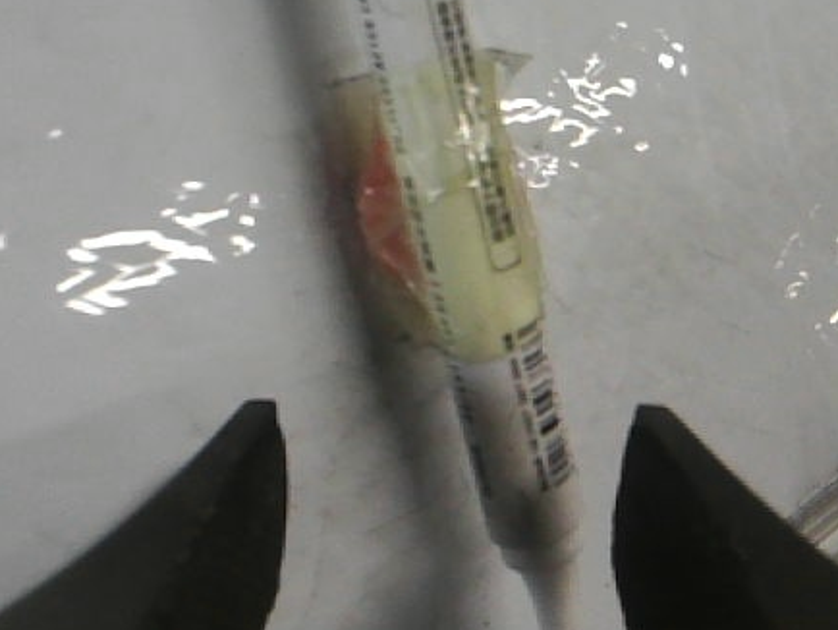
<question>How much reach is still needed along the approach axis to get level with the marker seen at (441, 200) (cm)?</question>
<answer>2.4</answer>
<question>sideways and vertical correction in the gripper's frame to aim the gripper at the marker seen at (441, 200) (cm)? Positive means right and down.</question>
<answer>(-0.2, -2.6)</answer>
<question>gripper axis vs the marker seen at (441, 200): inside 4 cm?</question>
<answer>Yes</answer>
